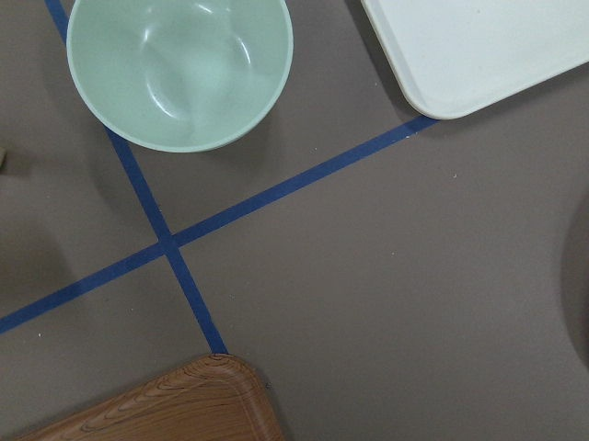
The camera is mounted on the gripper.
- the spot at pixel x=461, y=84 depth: 0.313 m.
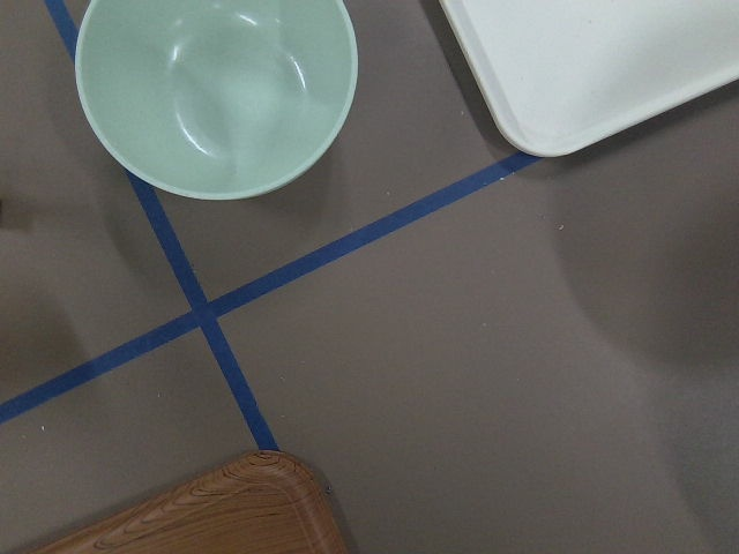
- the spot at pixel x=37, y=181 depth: 0.304 m.
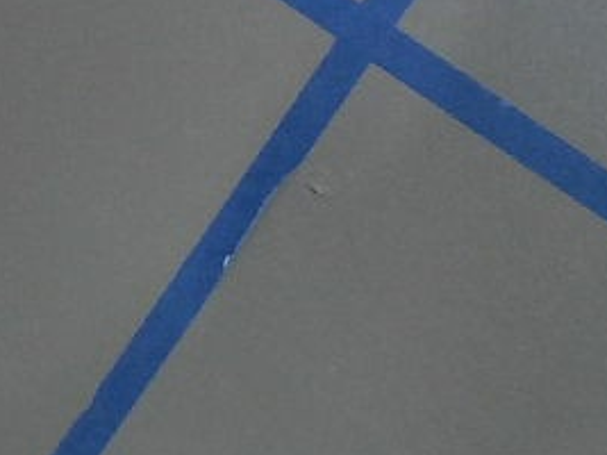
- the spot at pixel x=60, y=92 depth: 0.263 m.
